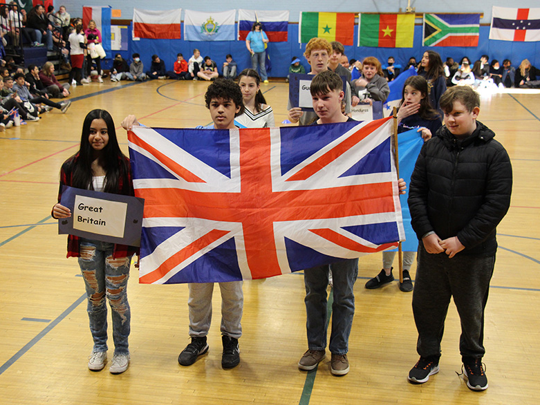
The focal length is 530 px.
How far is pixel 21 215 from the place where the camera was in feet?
18.7

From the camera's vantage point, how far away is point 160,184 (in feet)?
9.87

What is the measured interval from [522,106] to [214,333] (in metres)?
12.8

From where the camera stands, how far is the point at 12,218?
5.60 meters

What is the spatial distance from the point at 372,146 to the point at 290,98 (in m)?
1.80

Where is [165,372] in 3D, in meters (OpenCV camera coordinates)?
(-0.61, 1.00, 3.10)

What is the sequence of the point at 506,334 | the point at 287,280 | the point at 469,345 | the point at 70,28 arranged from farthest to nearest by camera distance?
the point at 70,28, the point at 287,280, the point at 506,334, the point at 469,345

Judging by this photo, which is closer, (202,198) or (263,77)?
(202,198)

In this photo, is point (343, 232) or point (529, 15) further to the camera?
point (529, 15)

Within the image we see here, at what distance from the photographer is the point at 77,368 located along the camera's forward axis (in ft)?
10.2

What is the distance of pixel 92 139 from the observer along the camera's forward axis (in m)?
2.88

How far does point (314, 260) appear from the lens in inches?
117

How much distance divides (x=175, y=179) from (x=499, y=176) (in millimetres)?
1723

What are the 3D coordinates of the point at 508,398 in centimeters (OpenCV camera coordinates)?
(130, 107, 287)

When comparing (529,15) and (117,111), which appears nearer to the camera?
(117,111)

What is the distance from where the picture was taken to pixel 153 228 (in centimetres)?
299

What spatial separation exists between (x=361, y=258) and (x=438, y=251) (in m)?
2.07

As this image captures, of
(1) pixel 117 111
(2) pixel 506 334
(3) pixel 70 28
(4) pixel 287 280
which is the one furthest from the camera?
(3) pixel 70 28

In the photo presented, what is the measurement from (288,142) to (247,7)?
18.0 metres

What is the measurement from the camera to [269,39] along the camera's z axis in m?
19.8

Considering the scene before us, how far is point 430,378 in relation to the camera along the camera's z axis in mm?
3061

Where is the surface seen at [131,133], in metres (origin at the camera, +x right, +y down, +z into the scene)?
(-0.80, -0.39, 3.03)

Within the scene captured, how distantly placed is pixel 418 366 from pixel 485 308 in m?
1.12
